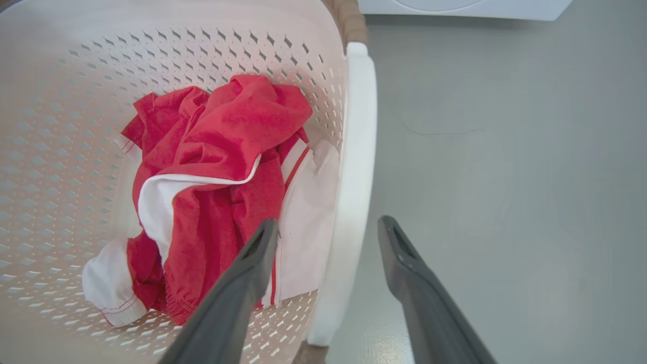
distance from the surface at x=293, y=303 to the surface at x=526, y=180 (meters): 0.230
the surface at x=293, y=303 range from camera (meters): 0.198
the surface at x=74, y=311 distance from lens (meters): 0.165
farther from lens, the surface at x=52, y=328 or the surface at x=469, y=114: surface at x=469, y=114
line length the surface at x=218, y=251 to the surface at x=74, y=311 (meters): 0.105
